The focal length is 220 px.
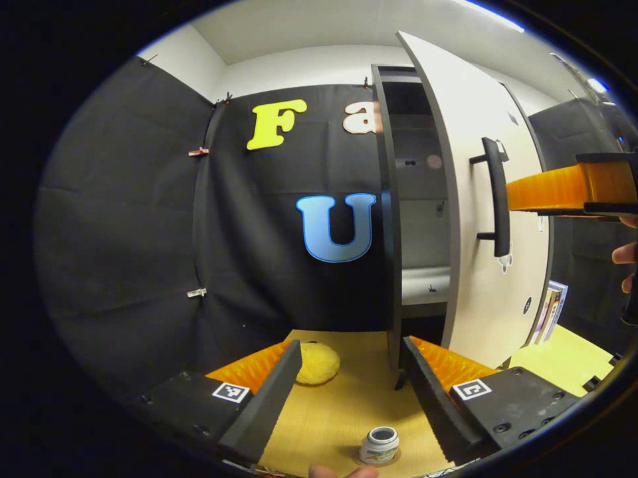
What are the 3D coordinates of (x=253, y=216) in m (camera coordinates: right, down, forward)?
(-0.284, -0.108, 0.883)

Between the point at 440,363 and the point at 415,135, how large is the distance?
749mm

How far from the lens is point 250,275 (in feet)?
2.970

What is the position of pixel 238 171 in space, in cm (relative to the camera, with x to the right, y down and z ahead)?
(-37.8, -34.6, 88.3)

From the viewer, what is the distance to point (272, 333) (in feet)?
3.028

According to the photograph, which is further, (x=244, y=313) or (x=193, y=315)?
(x=244, y=313)

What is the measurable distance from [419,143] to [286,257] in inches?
28.22

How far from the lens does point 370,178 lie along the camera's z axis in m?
0.809

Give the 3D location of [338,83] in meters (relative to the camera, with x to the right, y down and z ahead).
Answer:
(0.066, -0.954, 0.856)

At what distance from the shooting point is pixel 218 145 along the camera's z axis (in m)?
0.878

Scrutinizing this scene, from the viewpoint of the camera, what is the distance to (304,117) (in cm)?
84.6

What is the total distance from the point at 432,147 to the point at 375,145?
11.08 inches

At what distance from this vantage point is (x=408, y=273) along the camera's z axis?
0.566 m

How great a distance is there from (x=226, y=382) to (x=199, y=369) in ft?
3.306

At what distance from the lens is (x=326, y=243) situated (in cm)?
84.6

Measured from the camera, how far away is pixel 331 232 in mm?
844

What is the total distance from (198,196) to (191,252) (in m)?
0.286

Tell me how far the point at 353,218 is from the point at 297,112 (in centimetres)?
64.6

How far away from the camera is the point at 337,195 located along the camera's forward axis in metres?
0.834
